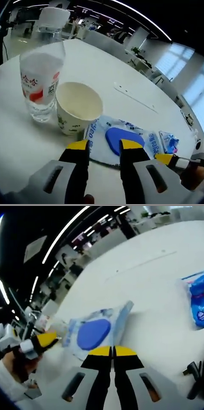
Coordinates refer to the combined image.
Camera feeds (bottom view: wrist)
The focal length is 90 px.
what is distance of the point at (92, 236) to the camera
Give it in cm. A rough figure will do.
Roughly 257 centimetres from the viewpoint.
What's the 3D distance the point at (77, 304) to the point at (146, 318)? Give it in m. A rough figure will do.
Estimated: 0.32 metres.
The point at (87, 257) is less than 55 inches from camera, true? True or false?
false
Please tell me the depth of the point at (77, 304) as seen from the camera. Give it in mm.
The camera is 396 millimetres from the point at (77, 304).
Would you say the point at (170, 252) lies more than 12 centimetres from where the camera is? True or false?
true
